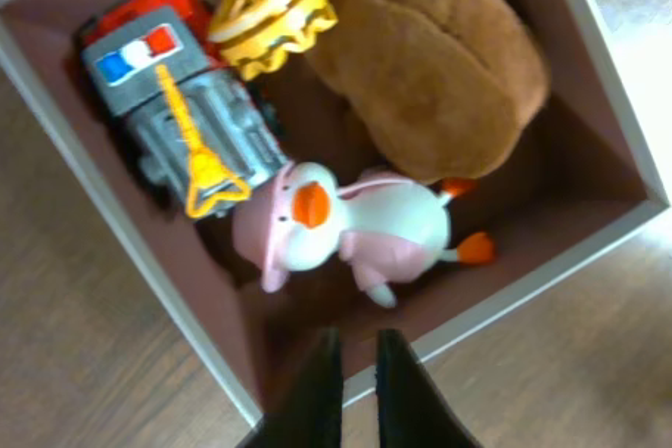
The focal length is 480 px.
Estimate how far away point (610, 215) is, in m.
0.210
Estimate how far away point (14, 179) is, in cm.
24.4
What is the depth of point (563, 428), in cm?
31.0
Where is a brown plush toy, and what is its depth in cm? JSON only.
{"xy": [429, 58], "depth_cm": 17.5}
